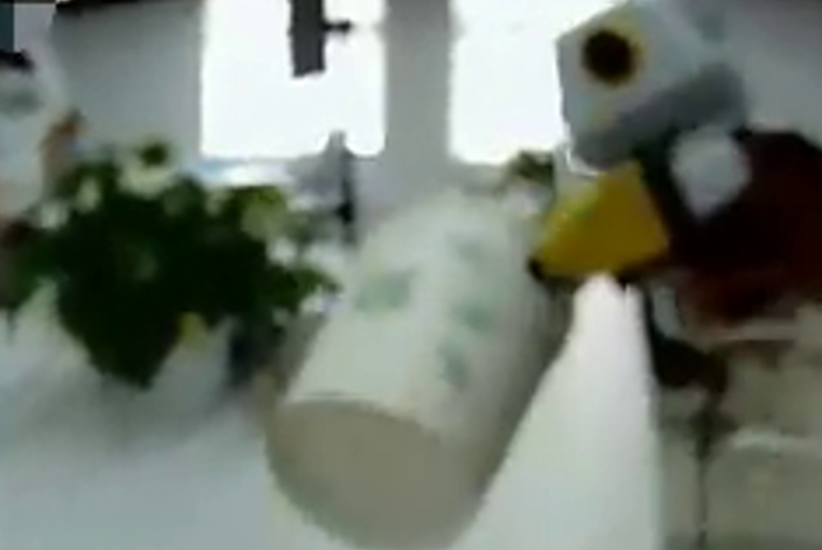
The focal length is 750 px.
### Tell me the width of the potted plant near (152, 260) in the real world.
Roughly 34.9 cm

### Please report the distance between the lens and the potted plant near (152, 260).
Roughly 76.5 cm

